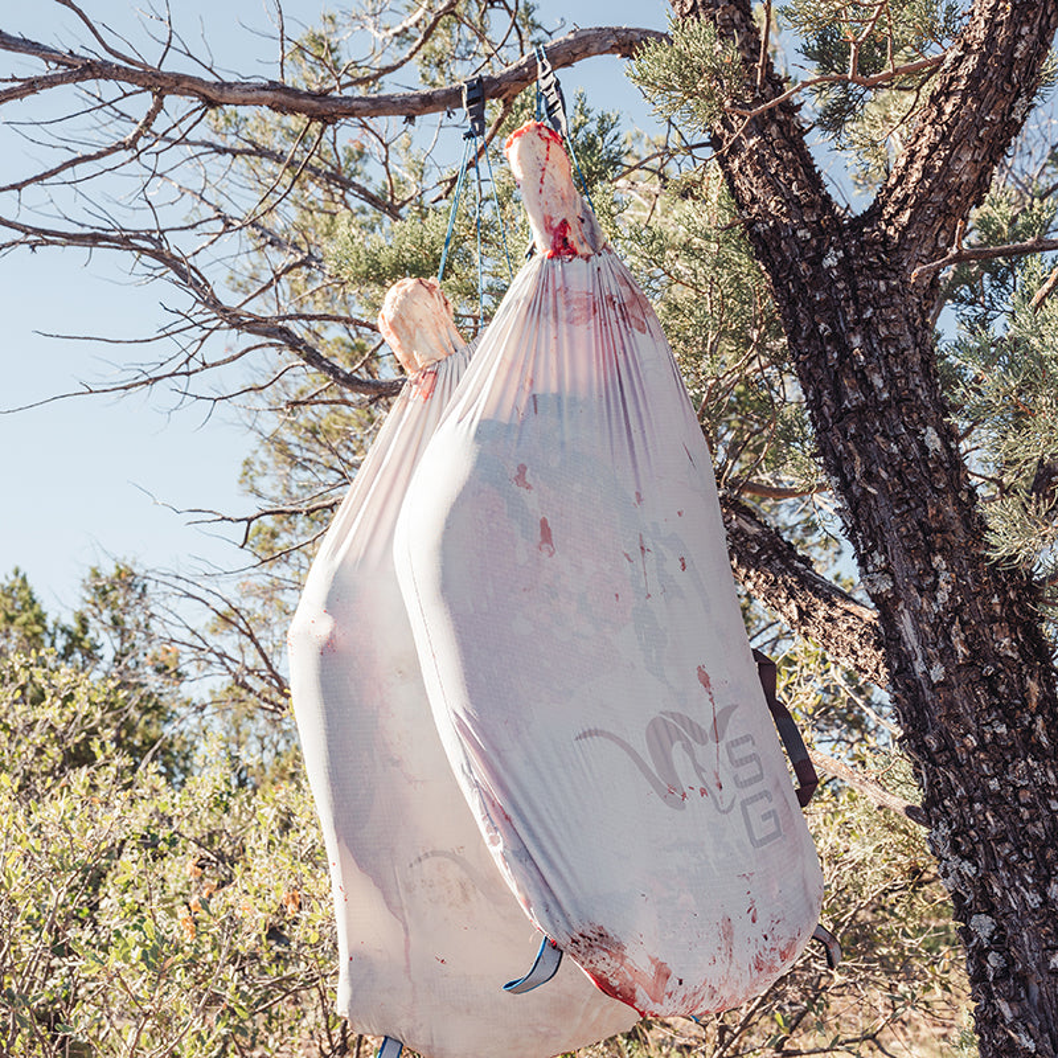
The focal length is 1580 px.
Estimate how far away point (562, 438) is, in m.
1.442
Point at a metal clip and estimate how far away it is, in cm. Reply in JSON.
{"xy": [552, 94], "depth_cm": 165.2}
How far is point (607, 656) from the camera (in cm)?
139.6
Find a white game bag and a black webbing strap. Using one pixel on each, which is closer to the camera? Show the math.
White game bag: pixel (601, 638), depth ~ 139.8 cm
Black webbing strap: pixel (787, 730), depth ~ 156.8 cm
Compare the depths: 139.8 < 156.8
Closer to the camera: white game bag
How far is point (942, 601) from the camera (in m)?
1.844
